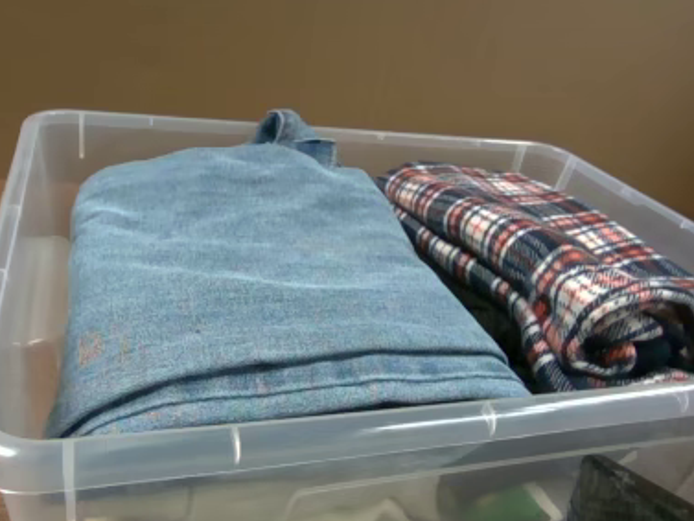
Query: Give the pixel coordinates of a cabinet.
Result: no cabinet in view
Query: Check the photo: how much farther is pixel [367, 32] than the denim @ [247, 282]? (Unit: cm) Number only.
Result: 34.5
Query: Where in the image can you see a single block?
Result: no single block visible
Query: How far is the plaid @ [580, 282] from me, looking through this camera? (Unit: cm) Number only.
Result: 26.4
